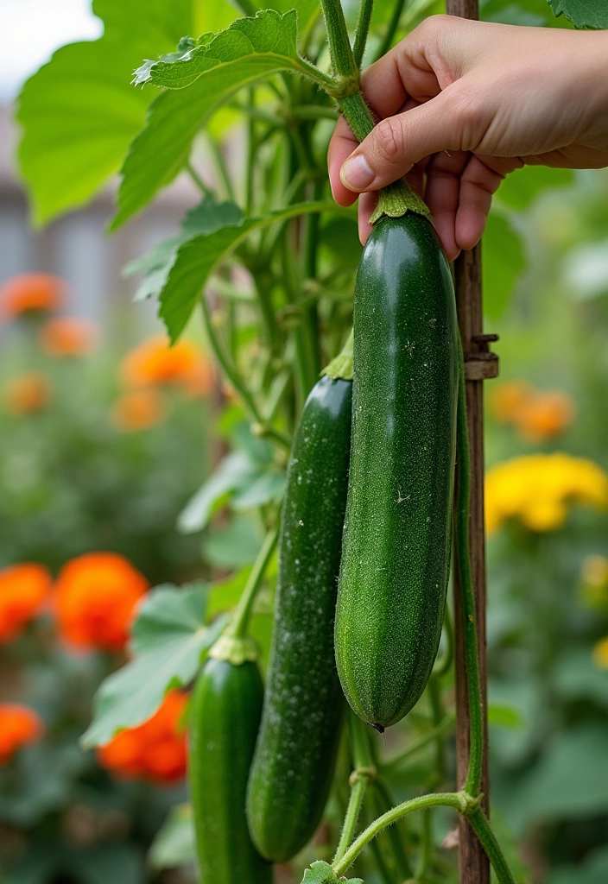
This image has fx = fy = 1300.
The camera sees the small leaf located at x=211, y=259 at a depth of 623 mm.
The estimated depth of the cucumber plant leaf located at x=200, y=97 from the camera is 593 mm.
Between the point at x=54, y=123 and the point at x=429, y=330, the one that comes first in depth is the point at x=429, y=330.
From where the picture was taken, the cucumber located at x=399, y=471 is about 522 mm away.
In camera coordinates, the vine stem located at x=468, y=590 has a depth of 568 mm.
